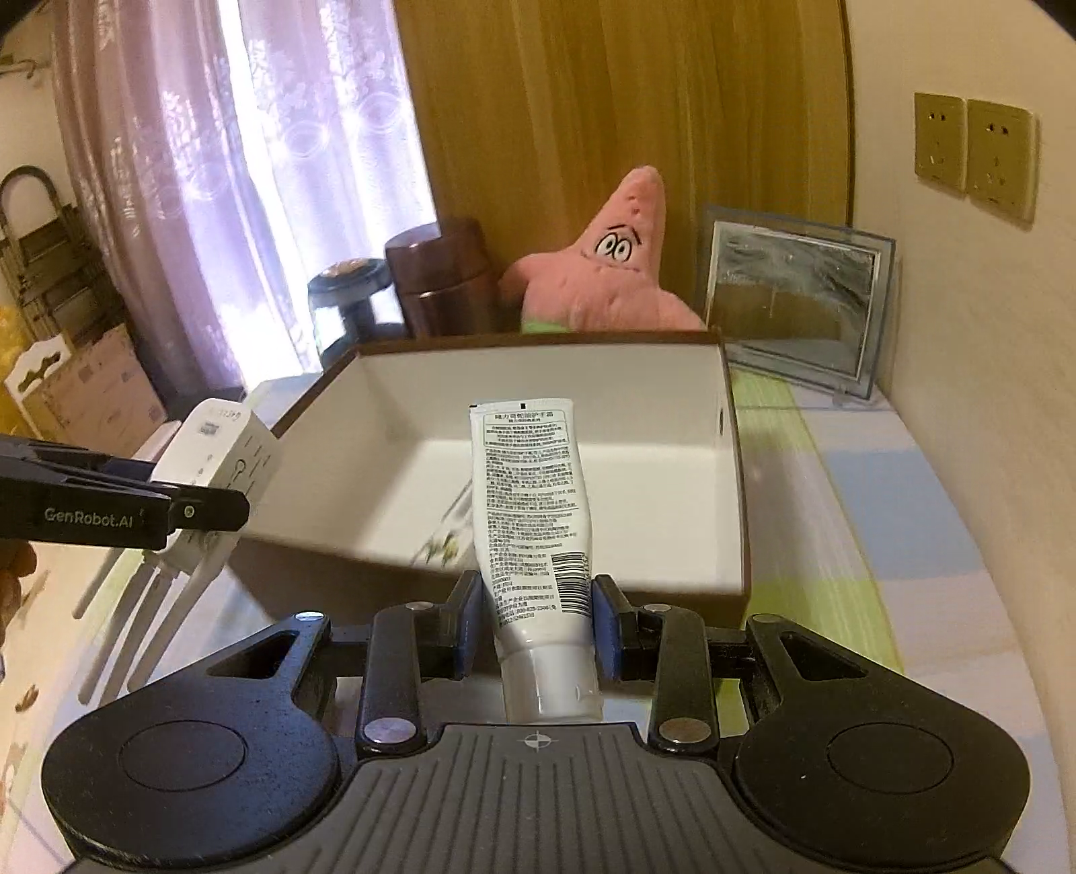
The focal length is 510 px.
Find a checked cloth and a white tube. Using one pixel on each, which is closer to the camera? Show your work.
Checked cloth: at (874, 485), depth: about 37.3 cm
White tube: at (530, 510), depth: about 15.7 cm
Compare the depths: 15.7 < 37.3
Closer: white tube
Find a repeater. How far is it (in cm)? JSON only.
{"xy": [215, 463], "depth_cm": 19.7}
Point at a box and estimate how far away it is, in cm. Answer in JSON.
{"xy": [538, 376], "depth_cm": 43.4}
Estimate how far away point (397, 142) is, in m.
1.185
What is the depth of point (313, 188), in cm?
126.3
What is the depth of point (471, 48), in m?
0.400
